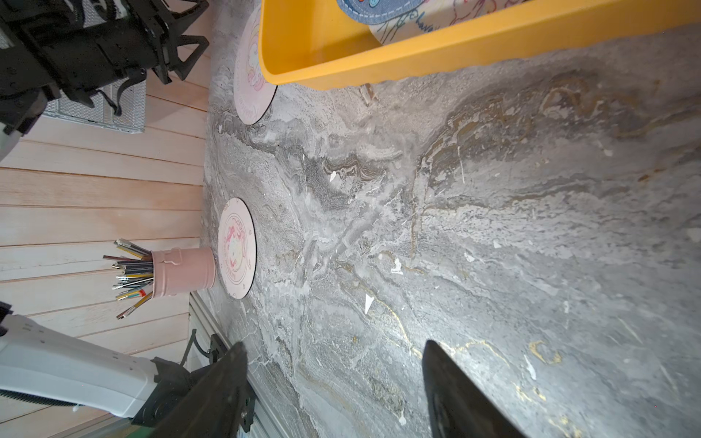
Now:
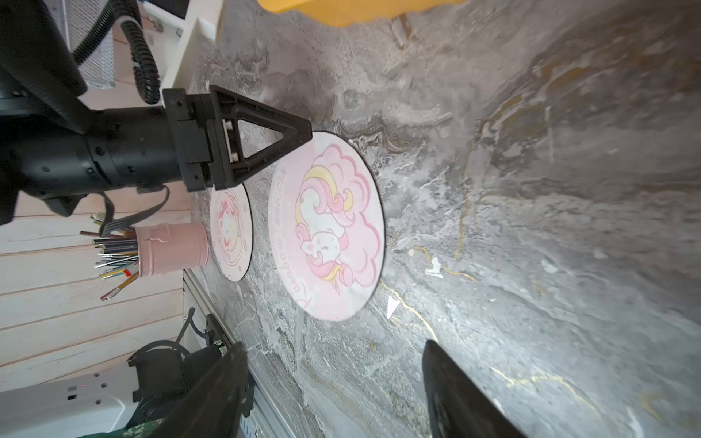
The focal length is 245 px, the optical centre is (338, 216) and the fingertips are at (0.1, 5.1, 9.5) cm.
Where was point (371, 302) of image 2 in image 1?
[353, 301]
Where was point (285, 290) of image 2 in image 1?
[283, 301]
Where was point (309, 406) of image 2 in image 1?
[304, 407]
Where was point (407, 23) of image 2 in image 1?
[370, 89]
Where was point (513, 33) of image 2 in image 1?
[435, 99]
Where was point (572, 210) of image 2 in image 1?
[478, 215]
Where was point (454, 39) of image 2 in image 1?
[400, 101]
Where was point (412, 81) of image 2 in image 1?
[375, 129]
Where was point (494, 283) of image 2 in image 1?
[436, 274]
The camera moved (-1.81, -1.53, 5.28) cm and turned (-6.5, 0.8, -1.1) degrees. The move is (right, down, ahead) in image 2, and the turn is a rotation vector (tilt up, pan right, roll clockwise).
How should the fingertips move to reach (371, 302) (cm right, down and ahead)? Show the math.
Match in image 1: (353, 301)
Lens distortion: small
Without the rotation = (353, 301) rotated by (6.5, -0.8, 1.1) degrees = (348, 271)
Shift in y = 271 - 302 = -31 px
Pixels from centre = 271 - 216 = 55 px
Depth = (focal length * move down - pixels from centre * move ahead) / shift = (245 * (-1.53) - 55 * 5.28) / (-31) = (-374.85 - 290.4) / (-31) = -665.25 / (-31) = 21.5 cm
Right of the camera: about 2.9 cm
Down from the camera: about 7.1 cm
From the fingertips = (right, down, depth) - fingertips = (2.9, 7.1, 21.5) - (0.1, 5.1, 9.5) = (2.8, 2.0, 12.0) cm
Between the fingers? no
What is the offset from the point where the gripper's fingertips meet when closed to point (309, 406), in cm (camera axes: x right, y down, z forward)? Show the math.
Match in image 1: (304, 407)
Lens distortion: small
Without the rotation = (304, 407) rotated by (6.5, -0.8, 1.1) degrees = (300, 365)
Shift in y = 365 - 406 = -41 px
Pixels from centre = 365 - 216 = 149 px
Depth = (focal length * move down - pixels from centre * move ahead) / shift = (245 * (-1.53) - 149 * 5.28) / (-41) = (-374.85 - 786.72) / (-41) = -1161.57 / (-41) = 28.3 cm
Right of the camera: about -3.4 cm
Down from the camera: about 20.5 cm
From the fingertips = (right, down, depth) - fingertips = (-3.4, 20.5, 28.3) - (0.1, 5.1, 9.5) = (-3.5, 15.4, 18.8) cm
Between the fingers? no
